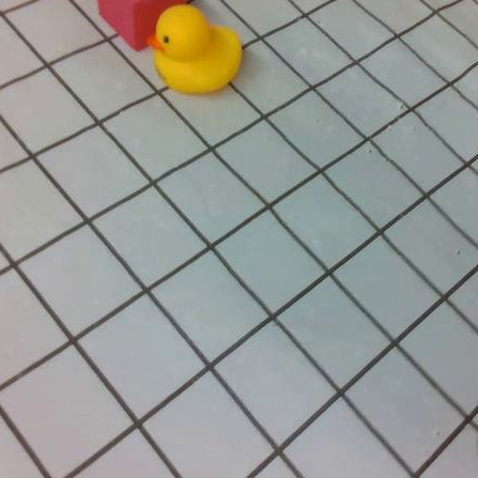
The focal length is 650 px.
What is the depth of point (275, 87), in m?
0.392
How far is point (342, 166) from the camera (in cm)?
37.1
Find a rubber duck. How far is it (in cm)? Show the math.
Location: (195, 50)
Edges: (155, 30), (231, 78)
Size in pixels = √((231 − 155)² + (78 − 30)²) = 90 px
Actual size ≈ 4.9 cm
Distance = focal length × actual size ÷ size in pixels = 650 × 4.9 ÷ 90 = 35.4 cm
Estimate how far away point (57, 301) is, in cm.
30.4
